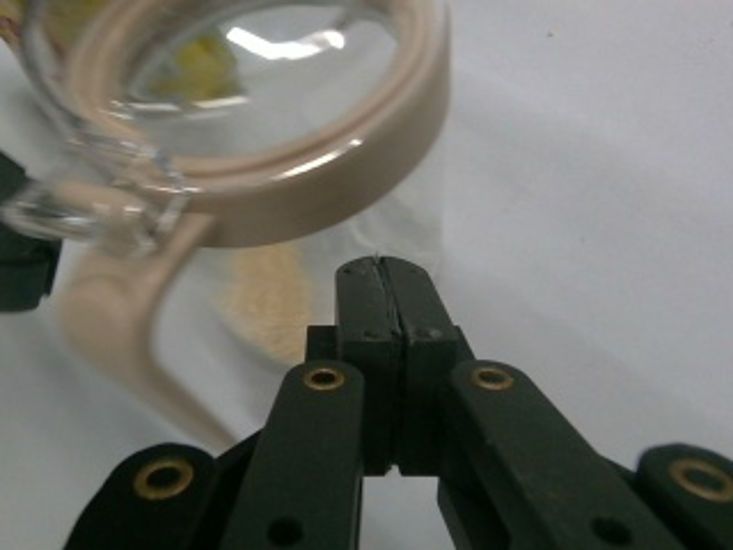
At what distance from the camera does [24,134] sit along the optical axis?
232 mm

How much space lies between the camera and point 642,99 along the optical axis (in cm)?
19.4

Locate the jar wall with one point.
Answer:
(289, 127)

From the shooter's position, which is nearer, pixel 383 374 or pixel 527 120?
pixel 383 374

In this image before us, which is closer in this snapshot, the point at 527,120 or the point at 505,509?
the point at 505,509

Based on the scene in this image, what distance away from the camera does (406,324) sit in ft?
0.270

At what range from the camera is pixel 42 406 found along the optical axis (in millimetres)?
161

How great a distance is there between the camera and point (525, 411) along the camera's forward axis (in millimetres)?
66

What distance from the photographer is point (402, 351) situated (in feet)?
0.261

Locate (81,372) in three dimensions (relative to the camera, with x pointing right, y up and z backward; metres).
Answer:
(-0.098, -0.034, -0.165)

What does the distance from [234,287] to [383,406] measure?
0.342 ft

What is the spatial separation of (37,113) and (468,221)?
0.713 ft

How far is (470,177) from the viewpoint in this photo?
0.186 meters

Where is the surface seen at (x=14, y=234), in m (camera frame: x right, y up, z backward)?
(-0.068, 0.008, -0.092)

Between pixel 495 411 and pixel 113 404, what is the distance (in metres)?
0.138

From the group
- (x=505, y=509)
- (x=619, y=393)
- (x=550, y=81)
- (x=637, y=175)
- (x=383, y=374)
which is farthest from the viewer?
(x=550, y=81)

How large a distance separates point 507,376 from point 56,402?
0.155 meters

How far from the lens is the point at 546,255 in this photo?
16.6 centimetres
